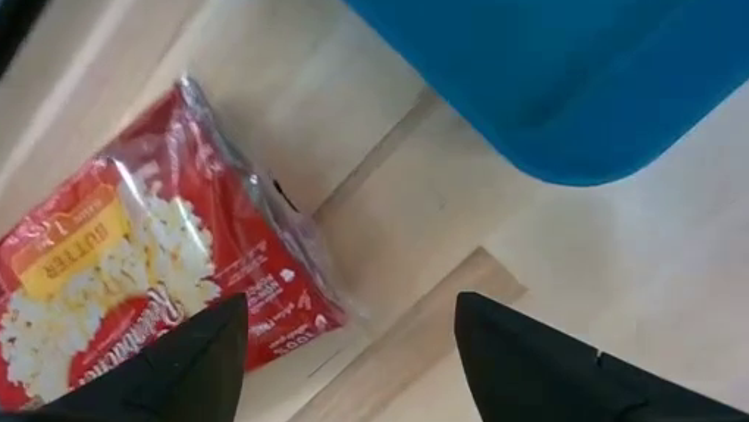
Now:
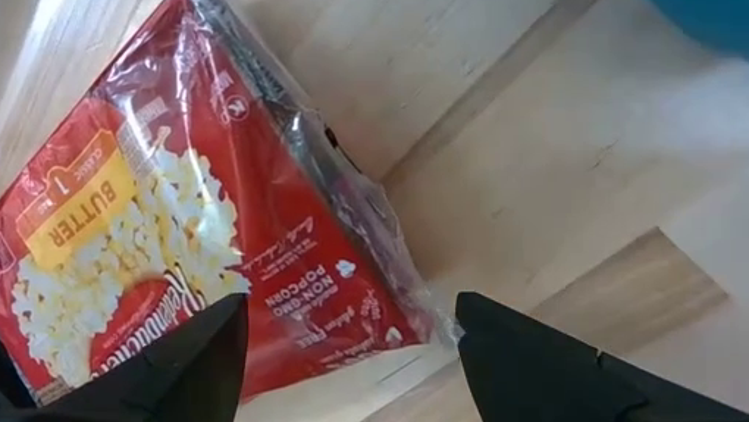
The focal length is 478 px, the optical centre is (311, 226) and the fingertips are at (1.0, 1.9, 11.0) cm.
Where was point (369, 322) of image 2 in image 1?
[303, 312]
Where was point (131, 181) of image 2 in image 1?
[125, 222]
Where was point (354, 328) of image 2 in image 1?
[294, 318]
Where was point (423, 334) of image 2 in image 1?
[342, 318]
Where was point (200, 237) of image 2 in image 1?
[183, 258]
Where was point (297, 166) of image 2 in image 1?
[255, 206]
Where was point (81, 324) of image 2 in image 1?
[64, 344]
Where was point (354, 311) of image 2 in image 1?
[294, 305]
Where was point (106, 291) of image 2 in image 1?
[90, 314]
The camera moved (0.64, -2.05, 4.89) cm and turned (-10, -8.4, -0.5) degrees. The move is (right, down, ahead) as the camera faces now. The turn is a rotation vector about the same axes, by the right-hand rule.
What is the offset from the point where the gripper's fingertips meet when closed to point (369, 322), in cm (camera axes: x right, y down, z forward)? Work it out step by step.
In image 1: (303, 312)
Lens distortion: small
Corrected for the turn = (303, 312) rotated by (10, 8.4, 0.5) degrees = (373, 228)
Parallax in y = 228 − 322 = -94 px
Pixels from centre = 228 − 226 = 2 px
Depth = (focal length × move down − pixels from centre × move ahead) ÷ parallax = (478 × (-2.05) − 2 × 4.89) ÷ (-94) = (-979.9 − 9.78) ÷ (-94) = -989.68 ÷ (-94) = 10.5 cm
Right of the camera = (x − centre x) × depth ÷ focal length = (369 − 311) × 10.5 ÷ 478 = 1.3 cm
Down from the camera = (y − centre y) × depth ÷ focal length = (322 − 226) × 10.5 ÷ 478 = 2.1 cm
From the fingertips = (right, down, depth) − fingertips = (1.3, 2.1, 10.5) − (1.0, 1.9, 11.0) = (0.3, 0.2, -0.5) cm
Between the fingers? yes
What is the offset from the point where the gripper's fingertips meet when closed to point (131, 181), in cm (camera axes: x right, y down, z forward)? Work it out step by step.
In image 1: (125, 222)
Lens distortion: small
Corrected for the turn = (125, 222) rotated by (10, 8.4, 0.5) degrees = (200, 138)
Parallax in x = 200 − 131 = 69 px
Pixels from centre = 200 − 311 = -111 px
Depth = (focal length × move right − pixels from centre × move ahead) ÷ parallax = (478 × 0.64 − (-111) × 4.89) ÷ 69 = (305.92 − (-542.79)) ÷ 69 = 848.71 ÷ 69 = 12.3 cm
Right of the camera = (x − centre x) × depth ÷ focal length = (131 − 311) × 12.3 ÷ 478 = -4.6 cm
Down from the camera = (y − centre y) × depth ÷ focal length = (181 − 226) × 12.3 ÷ 478 = -1.2 cm
From the fingertips = (right, down, depth) − fingertips = (-4.6, -1.2, 12.3) − (1.0, 1.9, 11.0) = (-5.6, -3.1, 1.3) cm
Between the fingers? no
